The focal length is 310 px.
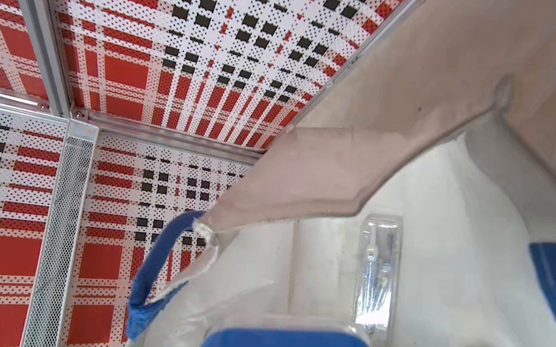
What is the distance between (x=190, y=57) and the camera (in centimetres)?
57.0

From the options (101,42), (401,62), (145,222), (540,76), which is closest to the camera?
(540,76)

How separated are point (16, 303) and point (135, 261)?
0.678 feet

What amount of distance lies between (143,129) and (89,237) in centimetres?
25.3

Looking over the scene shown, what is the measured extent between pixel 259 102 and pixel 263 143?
0.16m

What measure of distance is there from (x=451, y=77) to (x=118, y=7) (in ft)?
1.54

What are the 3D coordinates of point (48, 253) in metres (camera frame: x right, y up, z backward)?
(-0.438, -0.145, -0.564)

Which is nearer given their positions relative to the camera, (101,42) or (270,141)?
(101,42)

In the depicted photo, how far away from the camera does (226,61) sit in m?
0.58

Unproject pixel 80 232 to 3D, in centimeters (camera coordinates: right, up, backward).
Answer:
(-40.2, -11.3, -60.5)

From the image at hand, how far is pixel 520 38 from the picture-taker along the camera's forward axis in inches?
11.67

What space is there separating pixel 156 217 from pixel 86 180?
0.16 metres

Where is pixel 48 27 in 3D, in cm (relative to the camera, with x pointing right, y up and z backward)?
(-33.3, 19.4, -46.2)

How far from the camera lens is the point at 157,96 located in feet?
2.15

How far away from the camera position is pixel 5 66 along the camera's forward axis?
555 millimetres

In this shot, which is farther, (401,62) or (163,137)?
(163,137)

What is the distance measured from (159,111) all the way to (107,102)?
105 mm

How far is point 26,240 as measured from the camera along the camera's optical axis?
0.56 meters

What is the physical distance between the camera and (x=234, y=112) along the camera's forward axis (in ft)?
2.32

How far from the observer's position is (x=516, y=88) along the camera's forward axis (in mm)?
288

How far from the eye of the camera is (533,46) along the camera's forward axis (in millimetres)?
285

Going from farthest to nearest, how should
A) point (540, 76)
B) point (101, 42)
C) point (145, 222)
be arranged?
point (145, 222) → point (101, 42) → point (540, 76)

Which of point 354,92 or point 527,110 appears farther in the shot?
point 354,92
